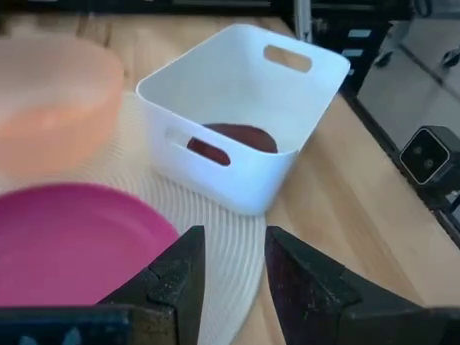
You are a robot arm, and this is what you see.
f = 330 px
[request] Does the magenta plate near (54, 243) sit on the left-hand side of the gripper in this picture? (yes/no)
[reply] Yes
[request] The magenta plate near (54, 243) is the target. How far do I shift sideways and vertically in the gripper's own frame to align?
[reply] Left: 12.5 cm / down: 7.0 cm
